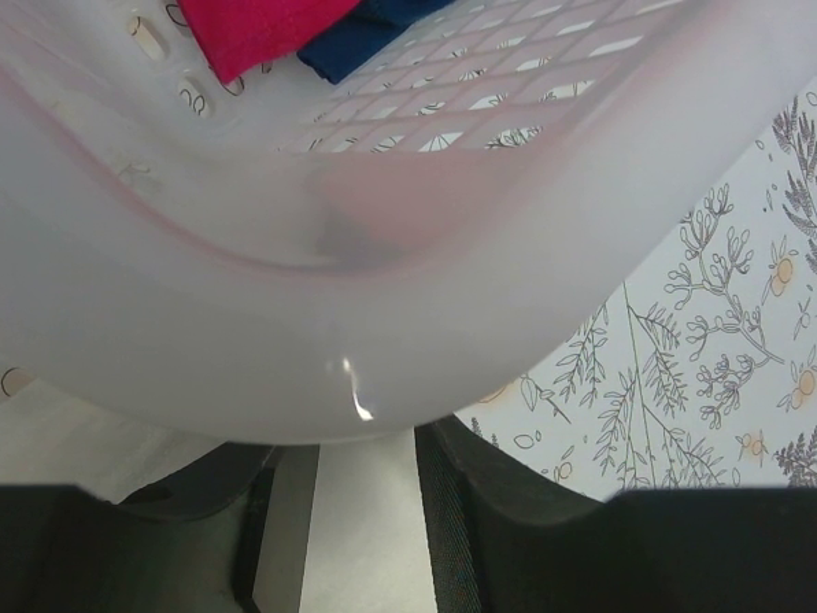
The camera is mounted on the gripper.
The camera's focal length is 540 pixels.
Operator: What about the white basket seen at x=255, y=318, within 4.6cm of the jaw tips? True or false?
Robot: false
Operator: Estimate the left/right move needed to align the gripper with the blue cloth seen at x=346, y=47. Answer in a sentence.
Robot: It comes to 0.5cm left.
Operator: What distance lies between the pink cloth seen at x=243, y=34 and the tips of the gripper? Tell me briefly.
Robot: Around 9.4cm to the pink cloth seen at x=243, y=34.
